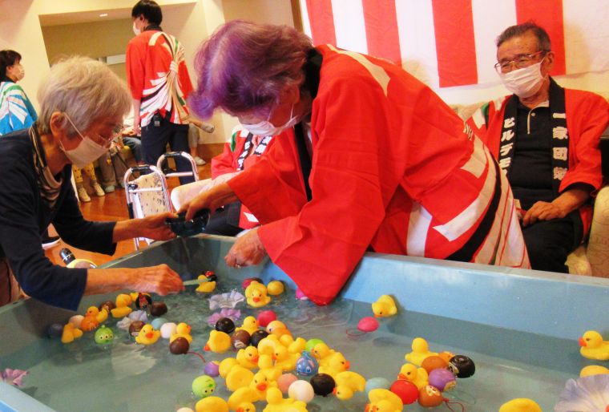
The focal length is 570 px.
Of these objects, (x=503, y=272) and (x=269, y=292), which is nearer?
(x=503, y=272)

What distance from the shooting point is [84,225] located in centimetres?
195

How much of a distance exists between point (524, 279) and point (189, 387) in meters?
0.76

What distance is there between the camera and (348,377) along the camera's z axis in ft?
3.66

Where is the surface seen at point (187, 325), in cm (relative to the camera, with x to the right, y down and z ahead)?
(-32, 33, 155)

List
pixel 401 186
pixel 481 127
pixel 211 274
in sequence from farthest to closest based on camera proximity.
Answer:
1. pixel 481 127
2. pixel 211 274
3. pixel 401 186

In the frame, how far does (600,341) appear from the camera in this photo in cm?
109

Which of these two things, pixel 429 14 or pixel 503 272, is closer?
pixel 503 272

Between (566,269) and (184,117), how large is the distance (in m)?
3.04

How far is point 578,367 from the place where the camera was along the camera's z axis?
109 cm

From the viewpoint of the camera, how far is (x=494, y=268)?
1276 millimetres

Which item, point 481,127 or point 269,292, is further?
point 481,127

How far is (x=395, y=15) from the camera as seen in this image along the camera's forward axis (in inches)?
128

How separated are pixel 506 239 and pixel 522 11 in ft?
5.61

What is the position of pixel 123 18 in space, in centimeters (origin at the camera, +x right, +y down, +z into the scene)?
(-294, -303, 914)

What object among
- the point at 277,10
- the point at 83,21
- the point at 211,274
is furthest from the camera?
the point at 83,21

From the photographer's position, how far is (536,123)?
99.3 inches

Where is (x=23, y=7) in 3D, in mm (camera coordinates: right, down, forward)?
(-3177, -2243, 6391)

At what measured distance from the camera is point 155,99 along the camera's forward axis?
13.8ft

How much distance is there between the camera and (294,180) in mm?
1839

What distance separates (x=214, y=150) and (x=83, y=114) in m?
6.79

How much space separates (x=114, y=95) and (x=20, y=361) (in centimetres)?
74

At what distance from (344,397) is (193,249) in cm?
99
